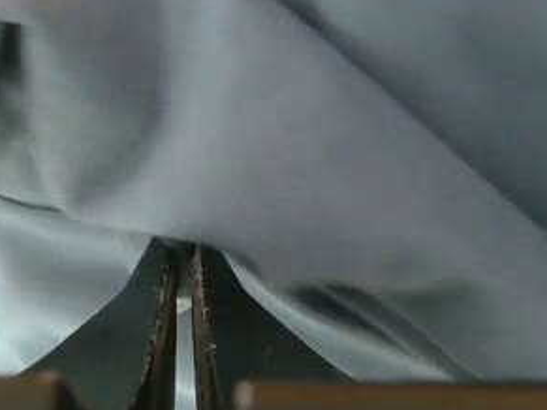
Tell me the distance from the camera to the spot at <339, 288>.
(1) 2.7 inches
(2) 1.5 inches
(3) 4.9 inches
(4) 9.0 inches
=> 3
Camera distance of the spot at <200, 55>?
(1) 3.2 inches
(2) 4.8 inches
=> 2
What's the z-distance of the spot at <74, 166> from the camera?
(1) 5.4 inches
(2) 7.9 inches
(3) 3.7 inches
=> 1
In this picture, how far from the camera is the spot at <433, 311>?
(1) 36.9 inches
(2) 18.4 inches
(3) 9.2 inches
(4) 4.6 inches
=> 4
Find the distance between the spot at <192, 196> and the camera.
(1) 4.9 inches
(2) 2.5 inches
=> 1
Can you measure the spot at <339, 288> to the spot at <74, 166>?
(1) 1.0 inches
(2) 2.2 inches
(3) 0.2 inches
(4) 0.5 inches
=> 2
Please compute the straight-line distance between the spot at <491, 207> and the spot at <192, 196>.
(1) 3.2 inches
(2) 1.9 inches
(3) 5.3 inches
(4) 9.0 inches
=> 2
